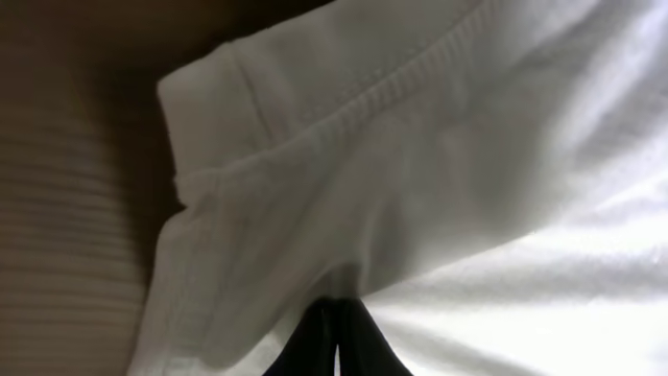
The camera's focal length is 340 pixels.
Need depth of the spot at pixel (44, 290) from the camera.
That's 8.1 cm.
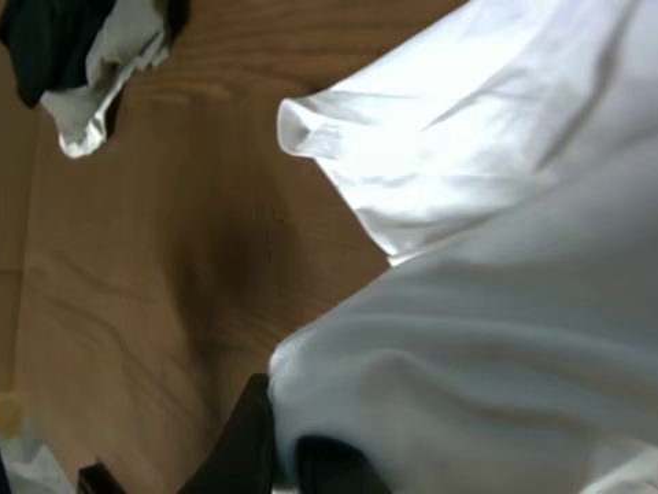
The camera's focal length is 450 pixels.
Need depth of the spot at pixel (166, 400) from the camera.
That's 38.2 cm.
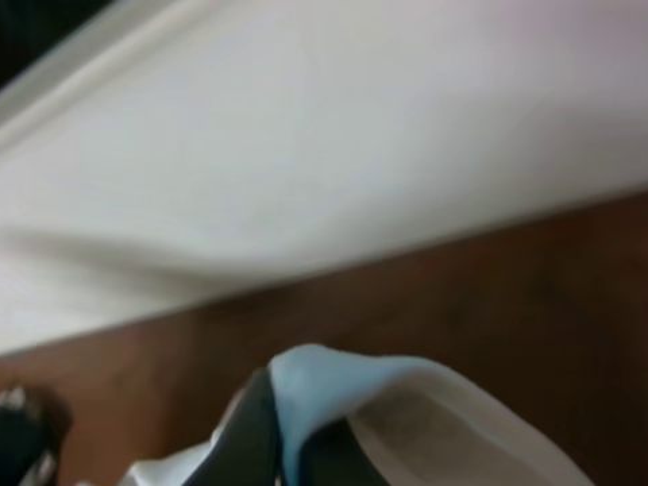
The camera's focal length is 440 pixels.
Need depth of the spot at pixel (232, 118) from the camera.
That's 36.1 cm.
